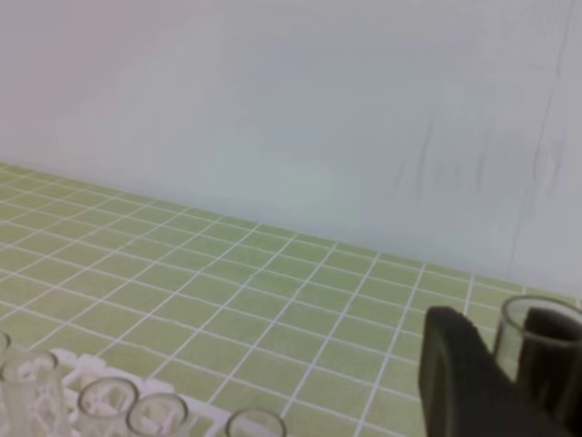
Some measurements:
Operator: Distance of the spot at (496,125) relative to the plain pale wall at pixel (274,119)?
[A] 22.3cm
[B] 106.9cm
[C] 48.8cm
Robot: A
Operator: Distance of the spot at (215,131) relative to the spot at (254,404)?
[A] 77.9cm
[B] 16.1cm
[C] 171.2cm
[D] 35.4cm
Robot: D
Operator: Distance of the spot at (557,158) relative to the spot at (93,202)?
[A] 50.1cm
[B] 110.9cm
[C] 164.9cm
[D] 74.6cm
Robot: A
Operator: Distance of the spot at (230,251) relative to the spot at (228,81)?
[A] 4.8cm
[B] 7.6cm
[C] 11.8cm
[D] 18.5cm
Robot: D
Operator: Could you estimate how far the plain pale wall at pixel (274,119) is from the camera?
[A] 59.4cm
[B] 29.6cm
[C] 119.4cm
[D] 239.9cm
Robot: A
Operator: From the camera's point of view, is the spot at (496,125) more than 130cm away?
[A] Yes
[B] No
Robot: B
Operator: From the camera, how far is the spot at (254,404)?
[A] 36.2cm
[B] 19.5cm
Robot: A
